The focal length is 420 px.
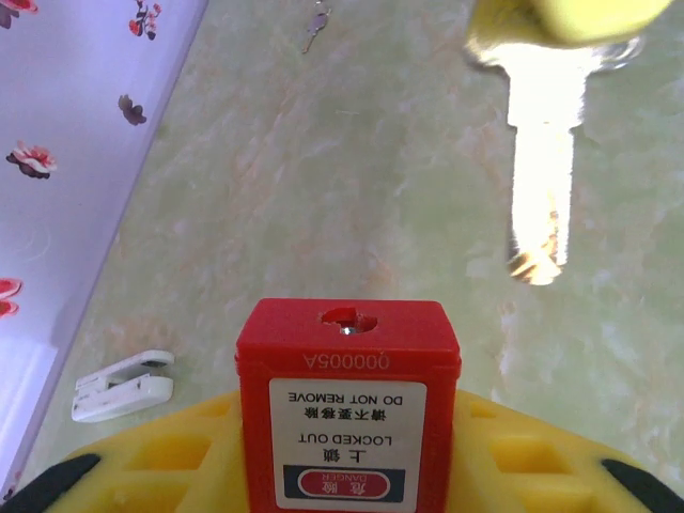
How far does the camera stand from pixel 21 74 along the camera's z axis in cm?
45.9

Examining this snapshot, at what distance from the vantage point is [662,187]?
22.6 cm

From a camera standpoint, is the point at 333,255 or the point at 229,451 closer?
the point at 229,451

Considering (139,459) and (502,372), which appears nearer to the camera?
(139,459)

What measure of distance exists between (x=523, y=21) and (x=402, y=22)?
375mm

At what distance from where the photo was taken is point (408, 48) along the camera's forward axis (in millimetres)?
371

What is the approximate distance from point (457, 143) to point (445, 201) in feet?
0.156

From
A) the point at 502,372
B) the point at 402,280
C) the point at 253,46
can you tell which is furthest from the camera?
the point at 253,46

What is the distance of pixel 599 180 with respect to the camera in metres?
0.244

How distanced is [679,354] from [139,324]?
0.417m

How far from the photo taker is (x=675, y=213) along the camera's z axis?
0.218 meters

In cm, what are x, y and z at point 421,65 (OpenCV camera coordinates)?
(6.8, -16.2, 35.5)

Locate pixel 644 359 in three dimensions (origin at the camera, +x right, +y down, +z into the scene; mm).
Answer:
(146, 50, 201)

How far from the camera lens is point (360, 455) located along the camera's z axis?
75 mm

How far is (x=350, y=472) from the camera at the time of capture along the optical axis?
0.076 m

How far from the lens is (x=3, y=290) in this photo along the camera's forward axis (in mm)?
437

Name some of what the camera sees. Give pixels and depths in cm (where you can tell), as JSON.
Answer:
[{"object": "red padlock", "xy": [347, 406], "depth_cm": 7.2}, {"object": "key", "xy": [543, 160]}]

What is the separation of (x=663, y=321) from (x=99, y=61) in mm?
635
